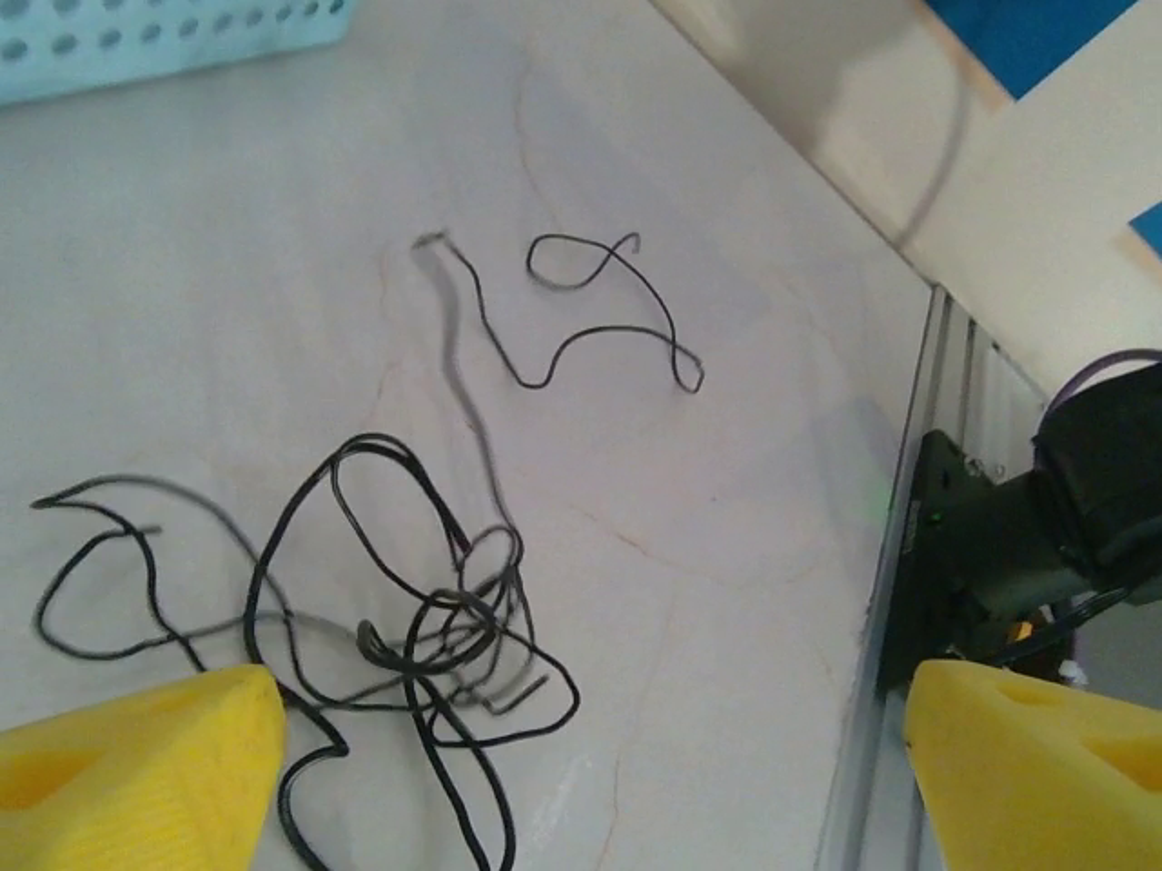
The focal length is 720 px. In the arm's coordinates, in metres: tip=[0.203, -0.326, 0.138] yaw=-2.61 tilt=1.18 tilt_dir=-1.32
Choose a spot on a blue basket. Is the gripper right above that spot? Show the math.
Blue basket: pixel (62, 46)
Where the gripper would land: (333, 824)
Gap right in the image ≈ -0.131 m
Gap up in the image ≈ 0.195 m
Image right, in the arm's axes = (cos(yaw), sin(yaw)) = (cos(-2.61), sin(-2.61)) = (-0.862, -0.507)
Image up, in the arm's axes = (-sin(yaw), cos(yaw)) = (0.507, -0.862)
Move = gap right × image right + gap up × image up = -0.131 × (-0.862, -0.507) + 0.195 × (0.507, -0.862) = (0.212, -0.102) m
Goal = tip + move = (0.203, -0.326) + (0.212, -0.102) = (0.415, -0.428) m
Distance to move = √(0.212² + (-0.102)²) = 0.235 m
Lined up (within 0.02 m)? 0.235 ≥ 0.02, so no
